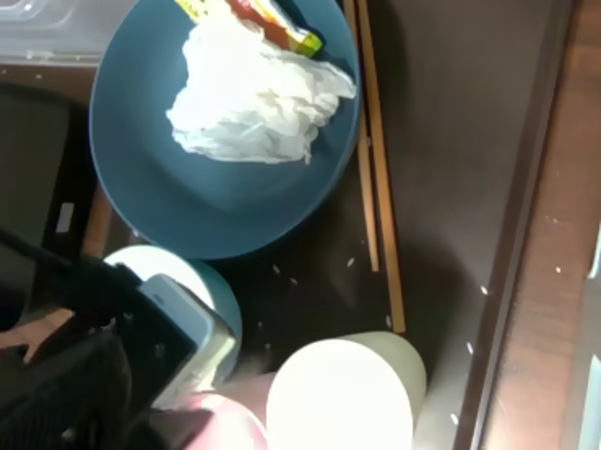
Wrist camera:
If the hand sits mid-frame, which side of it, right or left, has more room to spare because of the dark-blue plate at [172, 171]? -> Right
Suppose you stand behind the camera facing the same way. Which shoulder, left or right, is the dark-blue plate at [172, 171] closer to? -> Left
